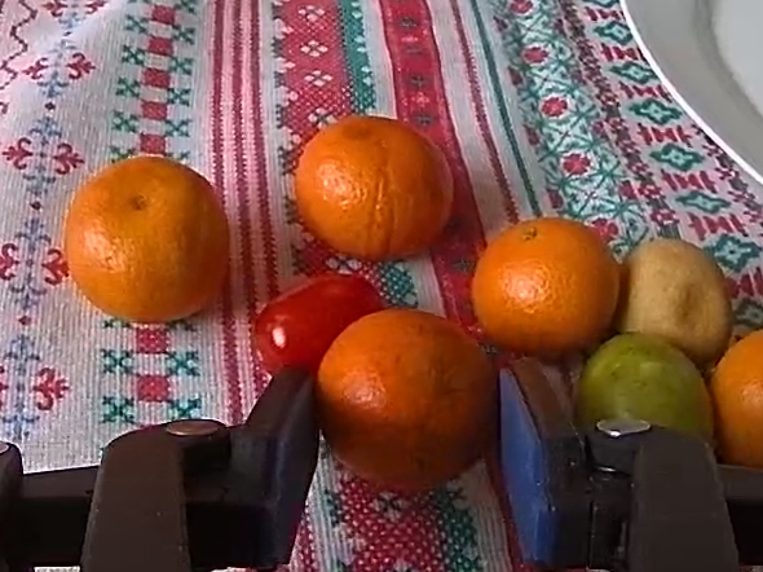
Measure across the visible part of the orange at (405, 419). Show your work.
True size ≈ 2.9 cm
Edge pixels: (405, 309), (405, 493)
Apparent size = 493 - 309 = 184 px
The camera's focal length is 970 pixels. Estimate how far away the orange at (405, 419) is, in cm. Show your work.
Depth = focal length * true size / apparent size = 970 * 2.9 / 184 = 15.3 cm
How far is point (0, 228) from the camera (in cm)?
19.2
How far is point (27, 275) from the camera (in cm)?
18.7
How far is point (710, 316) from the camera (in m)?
0.191
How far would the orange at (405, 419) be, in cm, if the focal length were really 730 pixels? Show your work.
Depth = focal length * true size / apparent size = 730 * 2.9 / 184 = 11.5 cm
